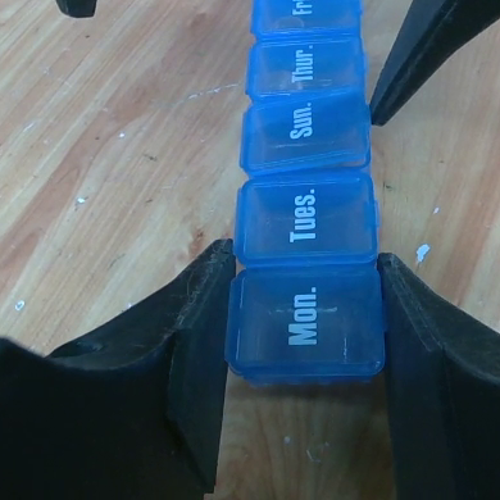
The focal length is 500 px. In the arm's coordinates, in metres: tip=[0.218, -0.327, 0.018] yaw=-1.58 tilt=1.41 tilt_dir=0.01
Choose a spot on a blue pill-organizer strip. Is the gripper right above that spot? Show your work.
Blue pill-organizer strip: at (305, 321)
Going straight down, the gripper lands at: (315, 259)
Error right in the image: about 0.000 m
Error up in the image: about -0.023 m
Image right, in the arm's axes = (cos(yaw), sin(yaw)) = (cos(-1.58), sin(-1.58)) = (-0.009, -1.000)
Image up, in the arm's axes = (-sin(yaw), cos(yaw)) = (1.000, -0.009)
Move = error right * image right + error up * image up = 0.000 * (-0.009, -1.000) + (-0.023) * (1.000, -0.009) = (-0.023, 0.000) m
Goal = tip + move = (0.218, -0.327) + (-0.023, 0.000) = (0.195, -0.327) m
Distance to move = sqrt((-0.023)^2 + 0.000^2) = 0.023 m
Lined up (within 0.02 m)? 0.023 >= 0.02, so no
